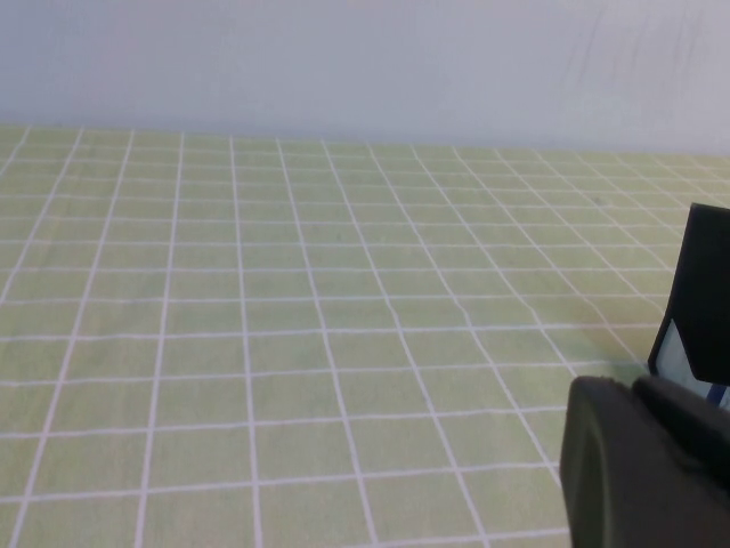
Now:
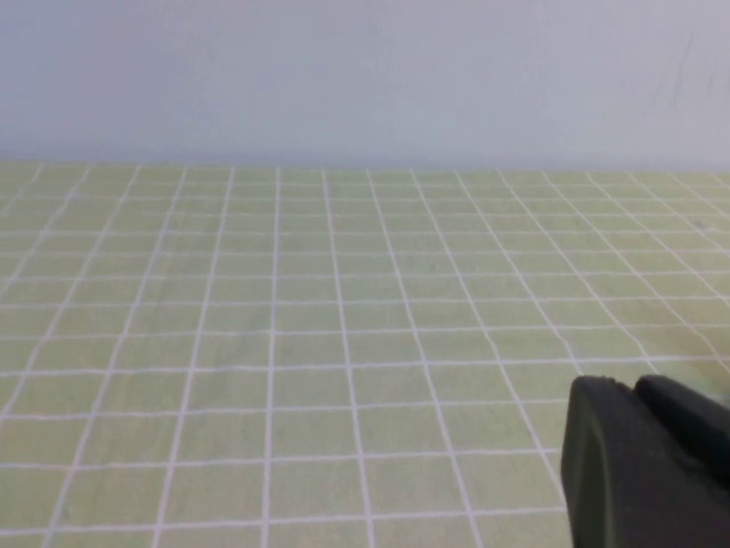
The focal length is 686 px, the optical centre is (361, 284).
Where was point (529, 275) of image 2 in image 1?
[434, 246]
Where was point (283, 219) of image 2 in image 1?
[185, 186]
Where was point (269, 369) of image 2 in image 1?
[160, 337]
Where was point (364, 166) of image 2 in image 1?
[274, 135]
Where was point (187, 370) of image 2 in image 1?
[68, 338]
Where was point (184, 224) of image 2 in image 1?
[75, 188]
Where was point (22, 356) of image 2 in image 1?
out of view
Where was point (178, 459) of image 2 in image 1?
[52, 429]
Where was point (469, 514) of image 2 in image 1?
[358, 477]
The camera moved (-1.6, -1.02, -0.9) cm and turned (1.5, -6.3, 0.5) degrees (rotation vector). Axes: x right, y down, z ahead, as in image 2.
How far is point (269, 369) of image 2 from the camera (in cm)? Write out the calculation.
Match in image 1: (160, 337)
Lens distortion: small
With the camera's turn undone = (160, 337) rotated by (-1.5, 6.3, -0.5) degrees = (240, 355)
Shift in x = 240 − 269 = -29 px
Pixels from centre = 240 − 361 = -121 px
Depth = (focal length × move right − pixels from centre × move ahead) ÷ shift = (686 × (-1.6) − (-121) × (-0.9)) ÷ (-29) = (-1097.6 − 108.9) ÷ (-29) = -1206.5 ÷ (-29) = 41.6 cm
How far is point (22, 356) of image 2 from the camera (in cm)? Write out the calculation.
Match in image 1: out of view, so can't triangulate
Depth by eye ≈ 42.5 cm
